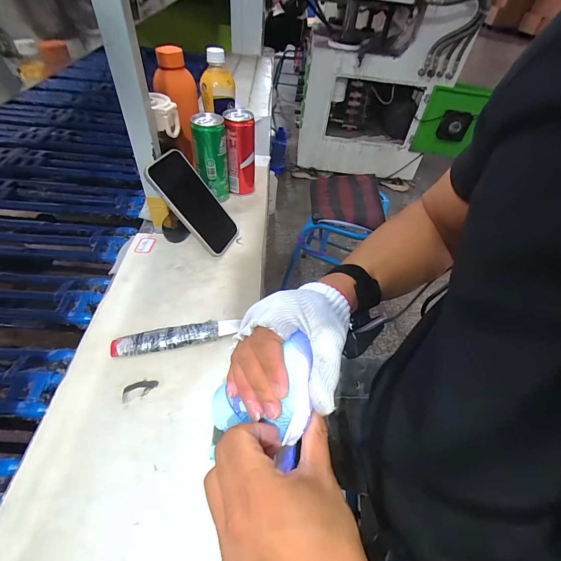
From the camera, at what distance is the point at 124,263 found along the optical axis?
0.472 m

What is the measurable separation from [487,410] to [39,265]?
0.672m

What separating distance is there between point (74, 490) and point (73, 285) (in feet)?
1.121

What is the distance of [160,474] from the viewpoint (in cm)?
29.6

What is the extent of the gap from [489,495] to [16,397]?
1.689ft

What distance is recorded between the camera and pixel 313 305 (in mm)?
275

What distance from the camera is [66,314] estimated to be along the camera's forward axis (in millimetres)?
481

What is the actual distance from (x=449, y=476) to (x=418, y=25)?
1834 mm

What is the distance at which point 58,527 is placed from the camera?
26.2cm

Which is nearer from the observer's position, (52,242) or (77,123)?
(52,242)

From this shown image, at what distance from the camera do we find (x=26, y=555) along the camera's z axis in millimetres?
250

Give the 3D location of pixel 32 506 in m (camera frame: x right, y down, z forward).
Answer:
(-0.216, 0.197, 0.267)

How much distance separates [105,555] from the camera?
0.835 ft

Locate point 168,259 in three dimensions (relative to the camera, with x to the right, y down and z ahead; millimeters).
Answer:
(-177, -33, 482)

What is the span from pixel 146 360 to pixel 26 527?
0.549 ft

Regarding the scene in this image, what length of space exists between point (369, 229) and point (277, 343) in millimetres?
803

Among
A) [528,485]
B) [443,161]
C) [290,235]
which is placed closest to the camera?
[528,485]

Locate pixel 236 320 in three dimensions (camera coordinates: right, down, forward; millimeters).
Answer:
(-59, 54, 405)

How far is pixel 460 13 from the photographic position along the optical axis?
4.398 ft

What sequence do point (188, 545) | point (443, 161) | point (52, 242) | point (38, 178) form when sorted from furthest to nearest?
point (443, 161) → point (38, 178) → point (52, 242) → point (188, 545)

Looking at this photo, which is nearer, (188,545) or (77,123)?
(188,545)

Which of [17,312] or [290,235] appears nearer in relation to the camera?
[17,312]

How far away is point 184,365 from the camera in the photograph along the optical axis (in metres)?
0.372
